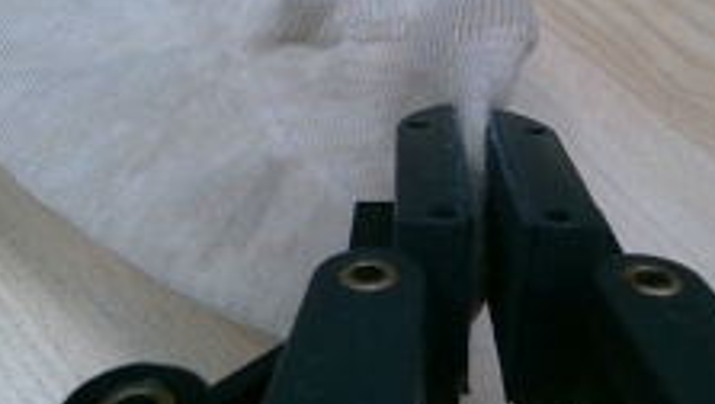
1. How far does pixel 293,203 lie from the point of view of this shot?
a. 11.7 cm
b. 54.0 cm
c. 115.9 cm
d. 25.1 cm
a.
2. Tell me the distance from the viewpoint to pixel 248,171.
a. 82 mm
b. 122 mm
b.
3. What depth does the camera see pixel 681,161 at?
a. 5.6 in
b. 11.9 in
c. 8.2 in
a.
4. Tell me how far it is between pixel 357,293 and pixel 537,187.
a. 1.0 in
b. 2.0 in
a.
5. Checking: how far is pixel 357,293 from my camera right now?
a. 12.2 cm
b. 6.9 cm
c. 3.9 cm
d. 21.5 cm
b.
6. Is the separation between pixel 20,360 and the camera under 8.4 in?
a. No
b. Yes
b.
